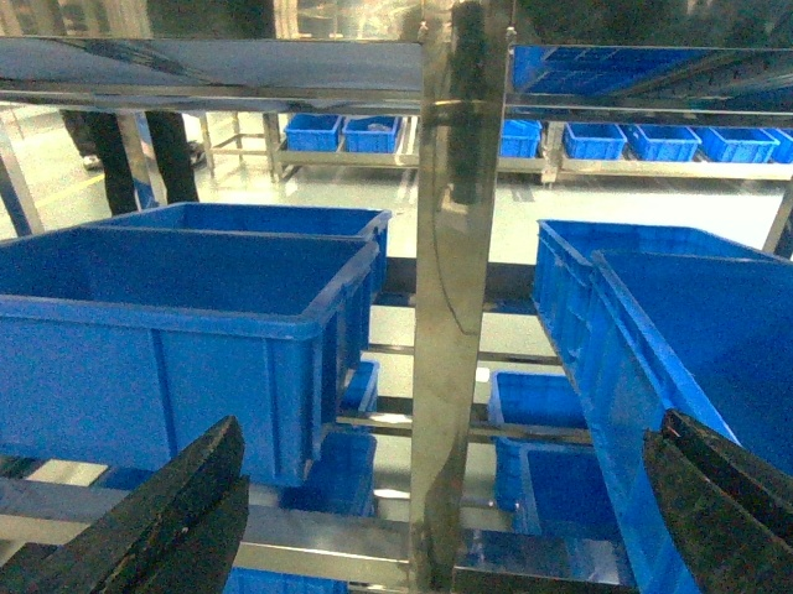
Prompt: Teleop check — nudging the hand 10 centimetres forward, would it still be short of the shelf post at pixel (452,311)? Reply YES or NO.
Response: YES

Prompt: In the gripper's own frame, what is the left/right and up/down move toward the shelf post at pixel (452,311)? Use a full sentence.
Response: In the tool frame, pointing the fingers straight at the shelf post at pixel (452,311) calls for a shift of 1.8 centimetres right and 7.7 centimetres down.

